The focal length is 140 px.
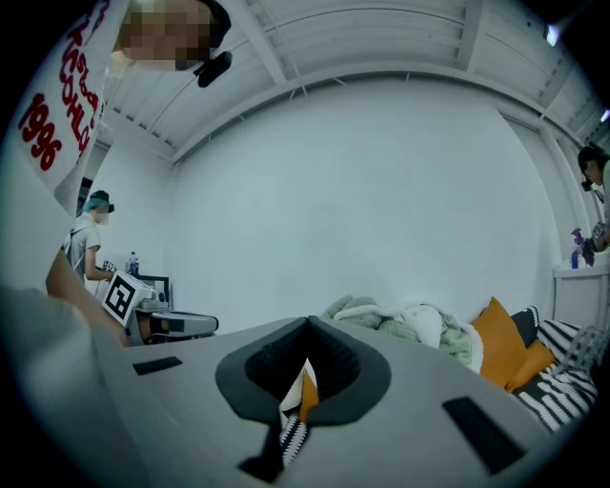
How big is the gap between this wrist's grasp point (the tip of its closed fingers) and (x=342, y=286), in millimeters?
626

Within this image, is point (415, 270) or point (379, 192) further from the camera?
point (379, 192)

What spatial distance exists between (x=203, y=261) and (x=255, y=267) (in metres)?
0.576

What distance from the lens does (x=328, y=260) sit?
732mm

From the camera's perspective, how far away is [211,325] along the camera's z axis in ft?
0.599

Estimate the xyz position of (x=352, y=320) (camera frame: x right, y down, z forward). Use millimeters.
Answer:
(172, 287, 497)

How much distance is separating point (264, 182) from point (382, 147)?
0.829 metres

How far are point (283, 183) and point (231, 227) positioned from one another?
50.4cm

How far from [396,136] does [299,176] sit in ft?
2.309

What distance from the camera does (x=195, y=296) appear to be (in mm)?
1024

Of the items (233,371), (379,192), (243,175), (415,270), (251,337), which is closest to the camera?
(233,371)

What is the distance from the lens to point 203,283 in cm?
101.3

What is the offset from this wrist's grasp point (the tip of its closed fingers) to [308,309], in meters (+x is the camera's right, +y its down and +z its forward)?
(0.016, 0.283, 0.610)

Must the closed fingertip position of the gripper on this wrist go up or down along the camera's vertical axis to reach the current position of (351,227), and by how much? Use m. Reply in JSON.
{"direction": "up", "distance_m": 0.144}

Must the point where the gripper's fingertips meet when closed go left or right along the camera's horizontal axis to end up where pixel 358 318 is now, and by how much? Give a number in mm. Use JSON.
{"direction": "right", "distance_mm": 204}

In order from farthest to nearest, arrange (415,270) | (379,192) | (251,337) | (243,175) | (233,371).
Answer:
(243,175) > (379,192) > (415,270) > (251,337) > (233,371)

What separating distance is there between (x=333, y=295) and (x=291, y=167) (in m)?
0.858

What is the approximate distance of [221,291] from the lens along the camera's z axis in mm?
933

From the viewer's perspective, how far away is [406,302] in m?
0.558

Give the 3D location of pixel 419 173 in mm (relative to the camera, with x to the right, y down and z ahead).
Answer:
(639, -401, 644)

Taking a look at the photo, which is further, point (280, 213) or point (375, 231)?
point (280, 213)

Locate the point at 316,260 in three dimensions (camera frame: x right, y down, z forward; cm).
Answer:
(5.4, 8.3, 75.2)

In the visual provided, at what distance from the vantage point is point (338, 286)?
0.690 metres

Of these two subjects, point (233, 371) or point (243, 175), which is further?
point (243, 175)

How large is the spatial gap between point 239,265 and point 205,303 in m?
0.496

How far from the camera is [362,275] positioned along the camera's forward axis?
2.178 feet

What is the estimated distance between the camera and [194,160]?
1505 mm
